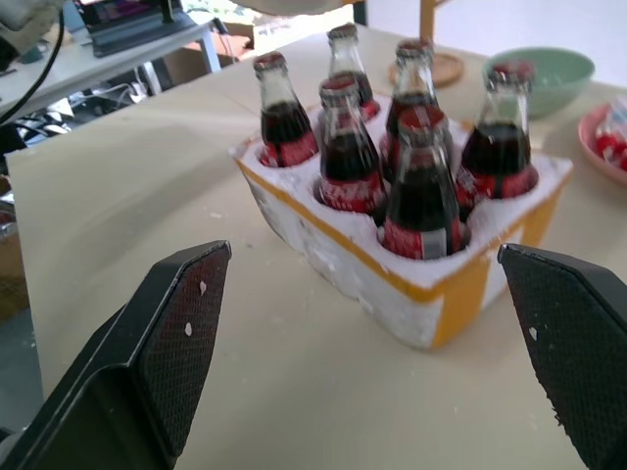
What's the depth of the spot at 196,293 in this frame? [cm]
7.8 cm.

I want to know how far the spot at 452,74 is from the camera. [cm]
61.7 cm.

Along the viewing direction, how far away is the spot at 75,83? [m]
1.045 m.

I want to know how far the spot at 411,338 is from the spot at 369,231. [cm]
9.3 cm.

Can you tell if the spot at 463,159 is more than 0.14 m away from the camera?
Yep.

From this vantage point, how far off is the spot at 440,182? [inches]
9.0 in.

